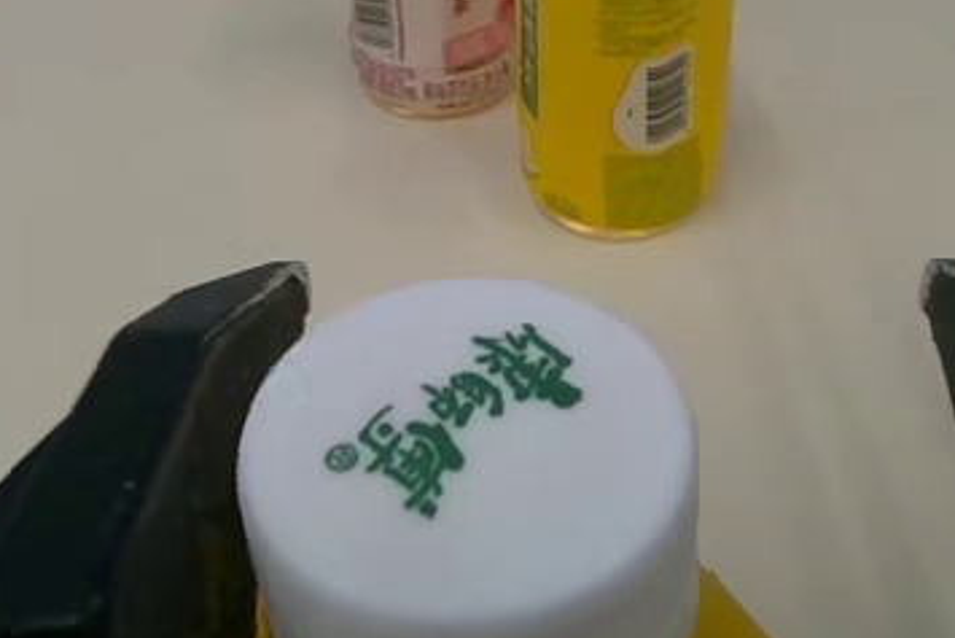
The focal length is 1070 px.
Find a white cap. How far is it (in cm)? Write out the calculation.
Position in the image: (469, 450)
Opposite edges: (249, 535), (696, 527)
Size in the image = sqrt((696 - 249)^2 + (535 - 527)^2) = 447 px
Physical size ≈ 2.7 cm
Distance from the camera = focal length * physical size / size in the image = 1070 * 2.7 / 447 = 6.5 cm
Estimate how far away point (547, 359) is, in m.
0.07
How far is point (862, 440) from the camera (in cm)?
25.1
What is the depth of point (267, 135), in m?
0.36
